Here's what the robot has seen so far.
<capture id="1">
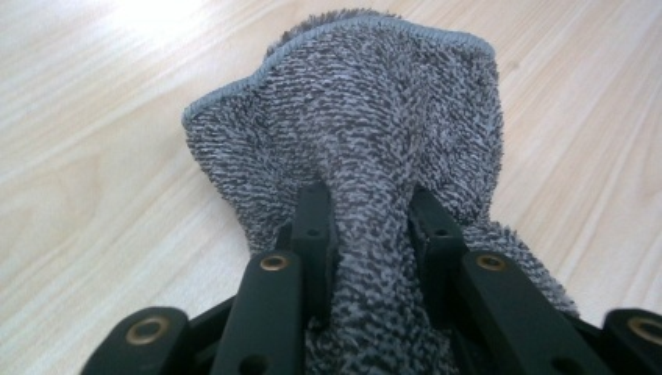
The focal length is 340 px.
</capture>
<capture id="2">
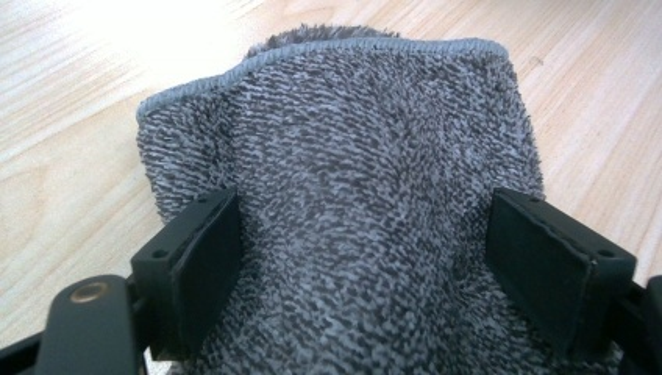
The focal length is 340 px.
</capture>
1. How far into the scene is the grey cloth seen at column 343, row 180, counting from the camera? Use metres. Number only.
0.076
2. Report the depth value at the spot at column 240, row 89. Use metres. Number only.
0.092
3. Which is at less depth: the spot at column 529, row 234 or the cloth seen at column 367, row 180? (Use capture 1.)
cloth seen at column 367, row 180
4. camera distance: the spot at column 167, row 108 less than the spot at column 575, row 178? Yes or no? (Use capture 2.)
yes
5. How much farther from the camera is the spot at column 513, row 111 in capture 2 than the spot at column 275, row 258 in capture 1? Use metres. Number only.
0.026
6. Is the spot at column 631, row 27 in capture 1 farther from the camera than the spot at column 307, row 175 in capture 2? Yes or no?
yes
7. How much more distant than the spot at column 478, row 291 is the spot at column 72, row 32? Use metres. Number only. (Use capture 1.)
0.103
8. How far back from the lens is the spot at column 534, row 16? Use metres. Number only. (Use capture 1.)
0.187
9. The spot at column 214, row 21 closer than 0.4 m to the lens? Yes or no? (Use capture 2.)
yes
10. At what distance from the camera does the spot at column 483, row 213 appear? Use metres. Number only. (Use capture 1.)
0.098
